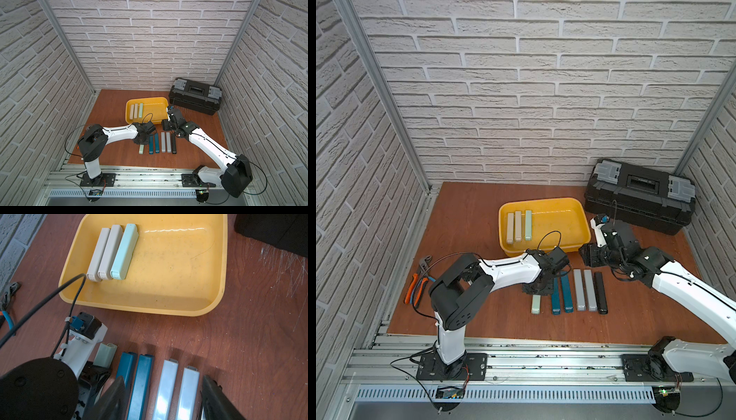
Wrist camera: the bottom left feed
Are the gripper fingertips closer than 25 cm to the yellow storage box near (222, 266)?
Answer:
Yes
